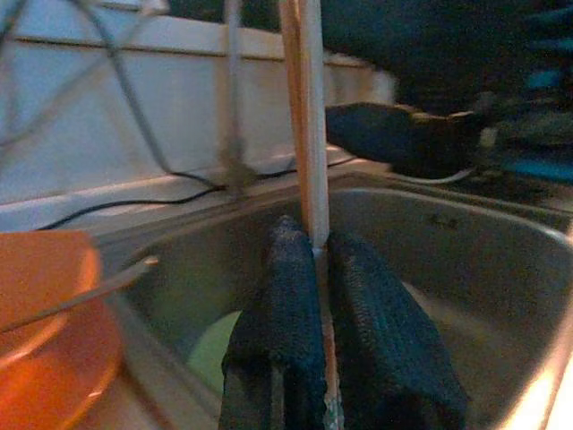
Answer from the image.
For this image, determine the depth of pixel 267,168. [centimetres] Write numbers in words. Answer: Sixty-four centimetres.
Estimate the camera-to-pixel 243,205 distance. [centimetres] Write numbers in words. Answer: Fifty-two centimetres.
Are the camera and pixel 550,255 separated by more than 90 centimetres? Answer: No.
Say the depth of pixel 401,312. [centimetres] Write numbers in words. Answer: Six centimetres.
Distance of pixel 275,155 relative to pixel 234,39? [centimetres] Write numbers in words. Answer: Twenty-one centimetres.
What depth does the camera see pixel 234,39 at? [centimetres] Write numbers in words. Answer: Forty-nine centimetres.
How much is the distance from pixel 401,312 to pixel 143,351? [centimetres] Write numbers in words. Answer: Twenty-two centimetres.
